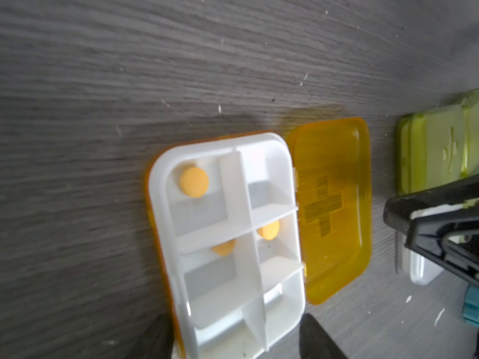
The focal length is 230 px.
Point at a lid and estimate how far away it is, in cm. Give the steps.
Position in the image: (331, 151)
Opposite edges: (325, 120), (346, 284)
Size in the image = √((346 − 325)² + (284 − 120)²) = 165 px
Physical size ≈ 10.4 cm
Depth = focal length × physical size / size in the image = 230 × 10.4 / 165 = 14.5 cm
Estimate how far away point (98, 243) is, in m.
0.081
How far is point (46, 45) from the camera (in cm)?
6.8
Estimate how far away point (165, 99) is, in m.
0.088
